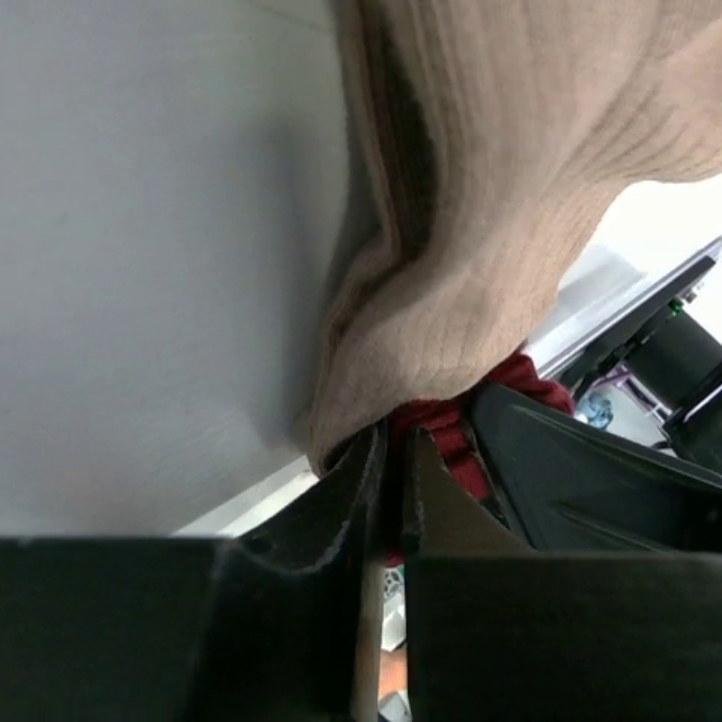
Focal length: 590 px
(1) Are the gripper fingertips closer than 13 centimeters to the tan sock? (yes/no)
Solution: yes
